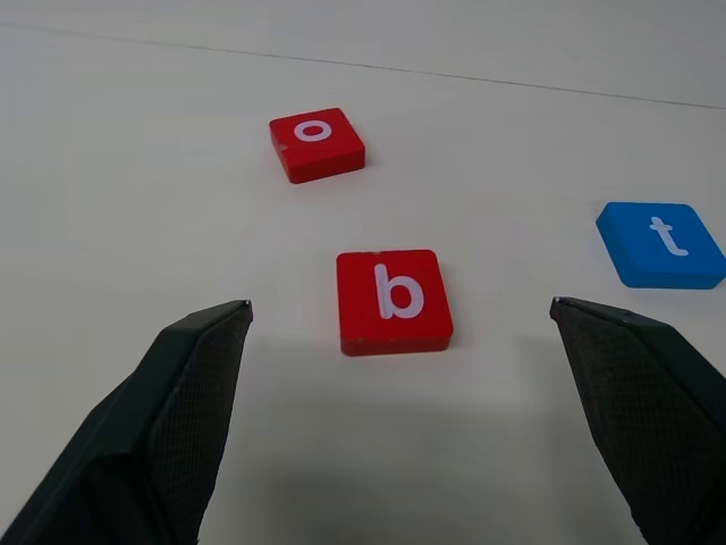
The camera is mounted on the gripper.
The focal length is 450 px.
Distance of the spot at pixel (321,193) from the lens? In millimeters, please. 166
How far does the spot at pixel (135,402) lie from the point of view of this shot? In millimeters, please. 62
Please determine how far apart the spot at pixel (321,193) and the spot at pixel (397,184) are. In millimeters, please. 29
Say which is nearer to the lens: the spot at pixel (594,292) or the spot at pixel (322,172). spot at pixel (594,292)
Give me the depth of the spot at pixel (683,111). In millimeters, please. 211
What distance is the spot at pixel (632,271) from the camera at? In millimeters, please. 138
